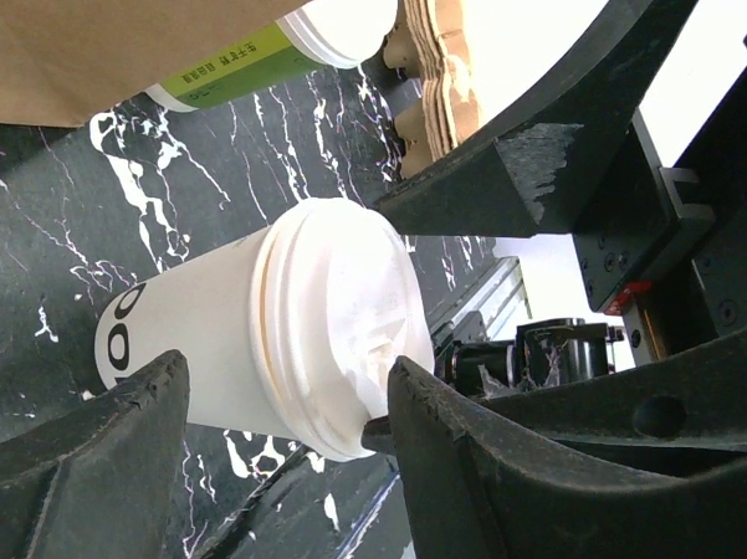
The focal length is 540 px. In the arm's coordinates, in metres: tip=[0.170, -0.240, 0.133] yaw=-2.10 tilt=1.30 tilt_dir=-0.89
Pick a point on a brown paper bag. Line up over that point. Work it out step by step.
Brown paper bag: at (31, 61)
Going straight down, the gripper lands at: (286, 365)
Error right in the image ≈ -0.047 m
Error up in the image ≈ 0.106 m
Image right, in the arm's axes = (cos(yaw), sin(yaw)) = (cos(-2.10), sin(-2.10)) = (-0.505, -0.863)
Image up, in the arm's axes = (-sin(yaw), cos(yaw)) = (0.863, -0.505)
Move = error right × image right + error up × image up = -0.047 × (-0.505, -0.863) + 0.106 × (0.863, -0.505) = (0.115, -0.013) m
New position = tip + move = (0.170, -0.240) + (0.115, -0.013) = (0.285, -0.253) m
Distance to move = √(0.115² + (-0.013)²) = 0.116 m
Lined up before the move (within 0.02 m)? 0.116 ≥ 0.02, so no
